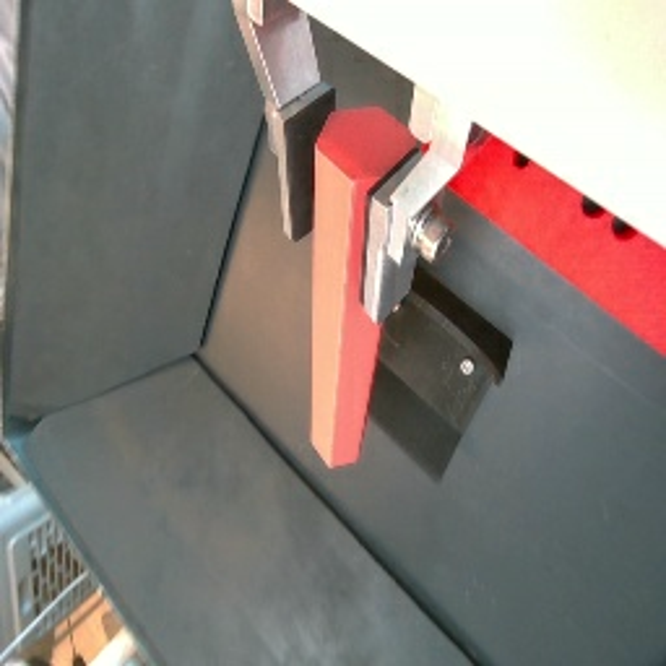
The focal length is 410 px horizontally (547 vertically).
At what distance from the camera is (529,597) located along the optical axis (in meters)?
0.368

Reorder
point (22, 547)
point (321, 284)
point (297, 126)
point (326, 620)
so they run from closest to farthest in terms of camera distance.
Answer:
point (297, 126) < point (321, 284) < point (326, 620) < point (22, 547)

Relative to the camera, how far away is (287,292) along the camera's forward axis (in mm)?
437

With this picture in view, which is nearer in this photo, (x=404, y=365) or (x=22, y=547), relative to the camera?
(x=404, y=365)

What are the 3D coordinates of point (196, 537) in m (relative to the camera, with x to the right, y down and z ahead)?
(-0.144, 0.170, 0.449)

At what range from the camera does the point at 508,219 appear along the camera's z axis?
0.909 ft

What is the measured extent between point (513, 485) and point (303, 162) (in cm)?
31.5

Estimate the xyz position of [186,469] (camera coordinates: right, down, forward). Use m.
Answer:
(-0.163, 0.120, 0.473)

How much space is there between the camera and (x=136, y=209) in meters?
0.421

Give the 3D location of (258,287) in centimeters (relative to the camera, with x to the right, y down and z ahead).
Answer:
(-7.4, -3.8, 45.4)

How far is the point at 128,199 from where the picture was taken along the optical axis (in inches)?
16.35

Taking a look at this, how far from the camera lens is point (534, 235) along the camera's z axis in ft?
0.890

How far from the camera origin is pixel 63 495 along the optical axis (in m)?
0.470

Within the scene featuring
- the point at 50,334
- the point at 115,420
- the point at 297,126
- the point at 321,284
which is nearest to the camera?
the point at 297,126

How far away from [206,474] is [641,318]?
1.381 ft

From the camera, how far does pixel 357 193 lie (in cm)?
11.8

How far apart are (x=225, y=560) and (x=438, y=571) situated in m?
0.226

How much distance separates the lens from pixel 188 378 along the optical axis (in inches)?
20.09

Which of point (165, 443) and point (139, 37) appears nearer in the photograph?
point (139, 37)

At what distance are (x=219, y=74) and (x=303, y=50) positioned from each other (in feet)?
0.976

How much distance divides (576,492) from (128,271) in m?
0.467

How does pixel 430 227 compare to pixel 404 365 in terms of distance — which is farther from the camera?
pixel 404 365

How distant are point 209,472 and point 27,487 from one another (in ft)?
2.547
